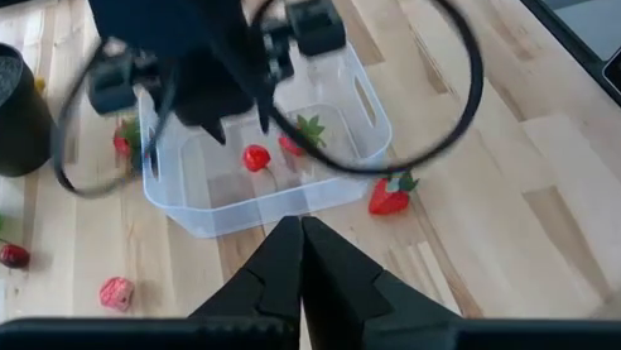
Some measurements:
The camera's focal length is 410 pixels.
Relative to my gripper, is the strawberry located at <394, 187> on the left or the right?
Answer:
Right
Relative to my gripper, is the black pot located at <4, 143> on the left or the right?
Answer:
Left
Relative to my gripper, is the small red fruit located at <256, 158> on the left or the right?
Answer:
Left
Is the black pot located at <4, 143> still farther away than 600 mm along the line the tool tip is pointing? Return a boolean.
Answer:
False
Approach-axis distance from fingertips to the small red fruit located at <256, 158>, please. Answer in millimetres.
Answer:
273 mm
The strawberry located at <394, 187>: how far in front of the fingers, along the direction the hand points? Answer in millimetres.
Answer:
230 mm
